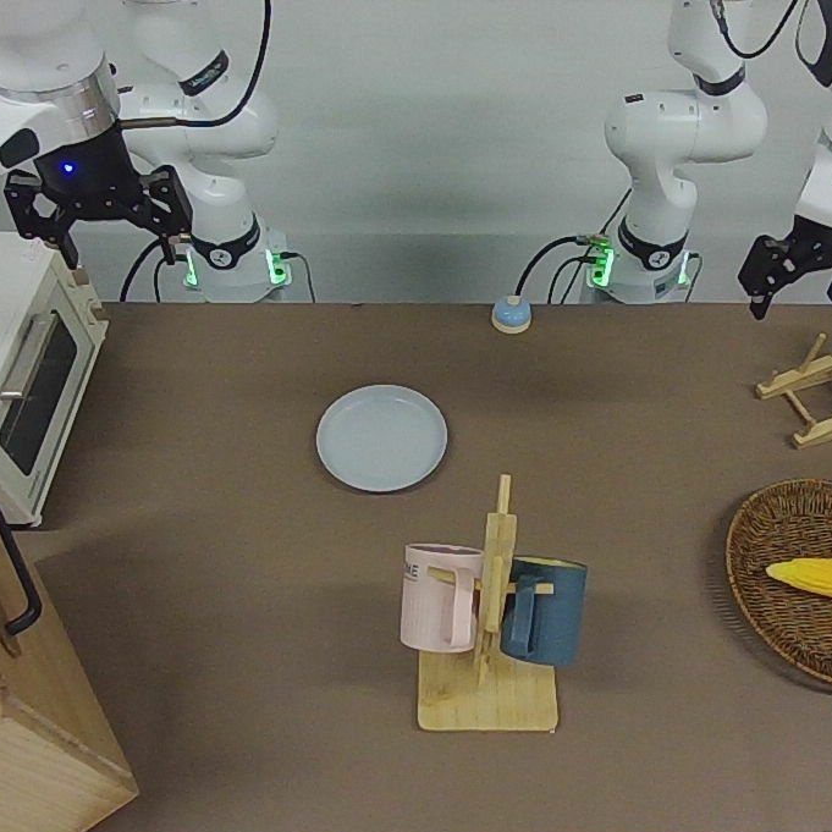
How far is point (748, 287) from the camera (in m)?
0.781
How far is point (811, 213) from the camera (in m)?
0.649
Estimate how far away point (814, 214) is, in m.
0.649
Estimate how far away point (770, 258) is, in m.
0.742
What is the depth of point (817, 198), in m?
0.644
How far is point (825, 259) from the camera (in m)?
0.749
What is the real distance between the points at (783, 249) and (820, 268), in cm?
5.7
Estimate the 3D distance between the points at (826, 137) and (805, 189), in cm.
5.1
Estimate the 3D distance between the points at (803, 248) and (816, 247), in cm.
1.6
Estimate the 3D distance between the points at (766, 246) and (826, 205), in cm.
10.4
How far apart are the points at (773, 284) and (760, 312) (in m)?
0.042
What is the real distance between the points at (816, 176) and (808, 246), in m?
0.104
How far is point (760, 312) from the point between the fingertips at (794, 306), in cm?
5.2
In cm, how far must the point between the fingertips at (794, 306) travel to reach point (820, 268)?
6.6
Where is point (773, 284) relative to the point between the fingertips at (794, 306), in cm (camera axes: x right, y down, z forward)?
-4.7, -1.3, -5.5
